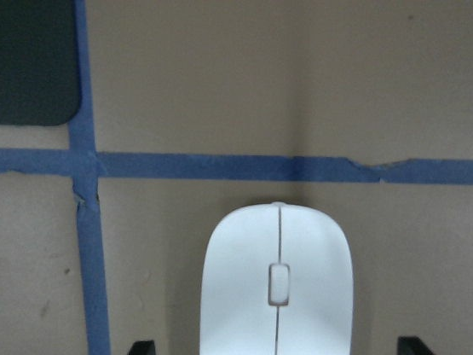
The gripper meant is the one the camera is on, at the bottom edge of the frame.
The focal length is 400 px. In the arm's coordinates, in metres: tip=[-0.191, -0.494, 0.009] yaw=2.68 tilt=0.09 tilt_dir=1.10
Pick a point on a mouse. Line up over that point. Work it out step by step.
Mouse: pixel (275, 319)
Going straight down, the gripper lands at: (273, 347)
Offset right in the image ~ 0.000 m
Offset up in the image ~ 0.017 m
Image right, in the arm's axes = (cos(yaw), sin(yaw)) = (cos(2.68), sin(2.68)) = (-0.895, 0.445)
Image up, in the arm's axes = (-sin(yaw), cos(yaw)) = (-0.445, -0.895)
Move = offset right * image right + offset up * image up = 0.000 * (-0.895, 0.445) + 0.017 * (-0.445, -0.895) = (-0.008, -0.015) m
New position = tip + move = (-0.191, -0.494) + (-0.008, -0.015) = (-0.199, -0.509) m
Length of the move = sqrt((-0.008)**2 + (-0.015)**2) = 0.017 m
Lined up to begin with (within 0.02 m)? 0.017 < 0.02, so yes
